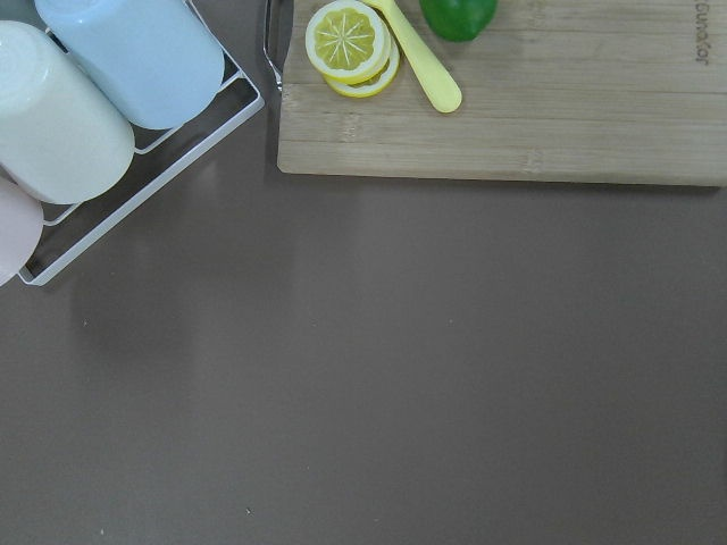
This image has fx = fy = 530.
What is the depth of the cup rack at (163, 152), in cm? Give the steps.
Real span: about 23.4 cm
Opposite edges: (23, 281), (242, 69)
Span in pixels = sqrt((242 - 23)^2 + (281 - 69)^2) = 305 px
Depth = focal length * real span / span in pixels = 530 * 23.4 / 305 = 40.7 cm
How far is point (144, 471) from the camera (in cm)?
38.9
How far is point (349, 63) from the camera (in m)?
0.377
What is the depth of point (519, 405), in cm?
37.7
